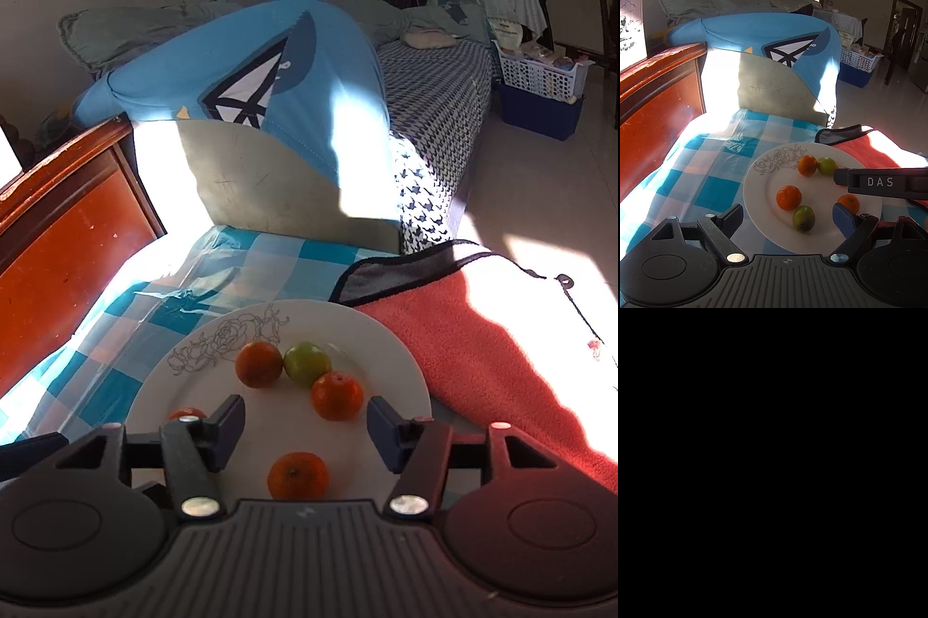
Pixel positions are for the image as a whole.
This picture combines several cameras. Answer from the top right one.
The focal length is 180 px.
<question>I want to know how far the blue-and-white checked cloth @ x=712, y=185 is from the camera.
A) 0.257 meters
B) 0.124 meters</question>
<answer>A</answer>
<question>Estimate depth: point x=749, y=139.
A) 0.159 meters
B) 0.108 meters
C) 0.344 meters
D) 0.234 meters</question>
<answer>C</answer>
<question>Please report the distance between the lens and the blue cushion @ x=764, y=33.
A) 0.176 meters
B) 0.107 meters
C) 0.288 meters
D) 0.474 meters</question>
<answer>C</answer>
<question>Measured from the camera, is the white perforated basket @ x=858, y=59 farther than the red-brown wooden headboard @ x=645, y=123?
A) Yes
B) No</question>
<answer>A</answer>
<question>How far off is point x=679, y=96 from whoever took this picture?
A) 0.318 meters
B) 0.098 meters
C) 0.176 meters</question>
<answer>A</answer>
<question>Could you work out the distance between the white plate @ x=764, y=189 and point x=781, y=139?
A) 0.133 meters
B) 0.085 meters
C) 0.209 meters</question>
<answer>A</answer>
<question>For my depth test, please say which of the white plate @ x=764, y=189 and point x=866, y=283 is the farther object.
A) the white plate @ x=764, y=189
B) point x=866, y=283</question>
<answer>A</answer>
